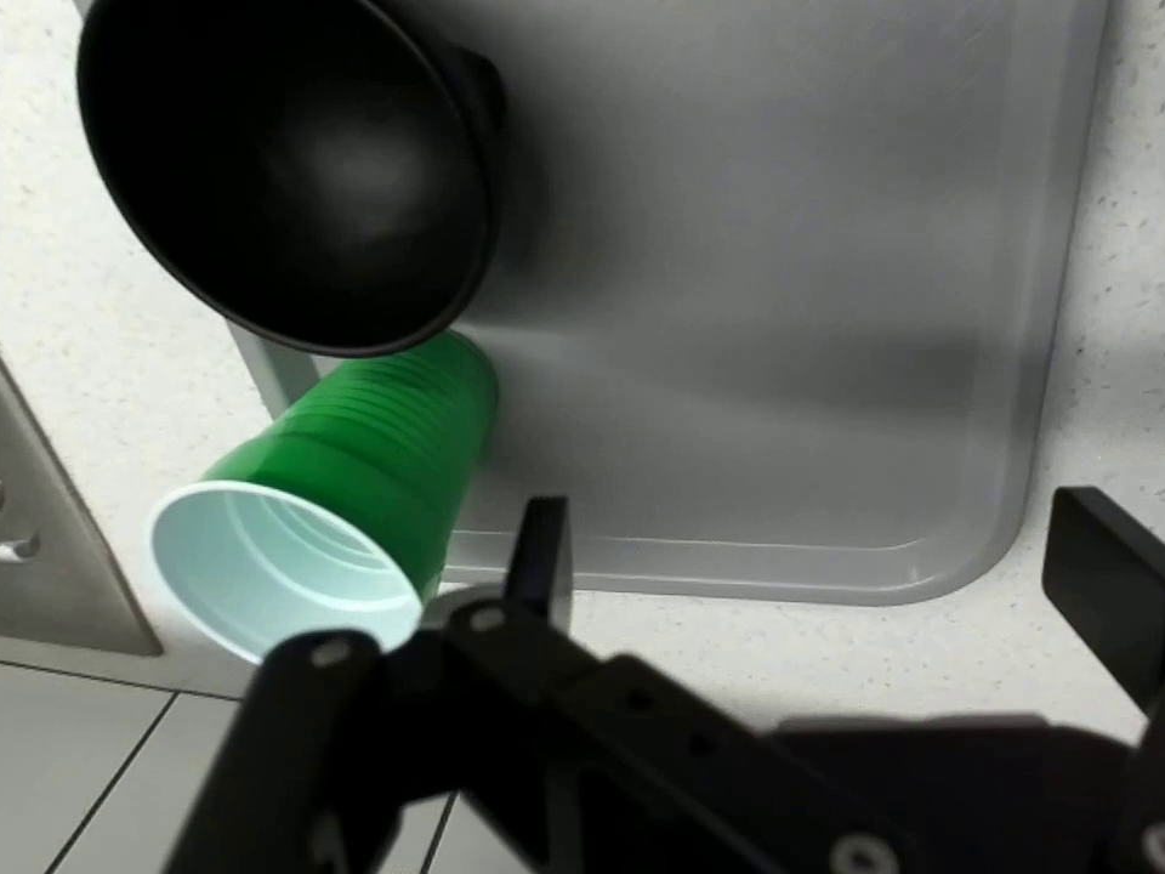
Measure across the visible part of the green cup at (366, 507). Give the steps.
Actual size ≈ 12.7 cm
Opposite edges: (203, 631), (494, 411)
Apparent size = sqrt((494 - 203)^2 + (631 - 411)^2) = 365 px
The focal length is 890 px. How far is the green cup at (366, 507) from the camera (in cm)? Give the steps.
Distance = focal length * actual size / apparent size = 890 * 12.7 / 365 = 31.0 cm
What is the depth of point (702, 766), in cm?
8.1
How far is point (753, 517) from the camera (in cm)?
38.2
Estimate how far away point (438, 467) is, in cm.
30.1
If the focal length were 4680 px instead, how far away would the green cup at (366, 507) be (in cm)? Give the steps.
Distance = focal length * actual size / apparent size = 4680 * 12.7 / 365 = 162.8 cm
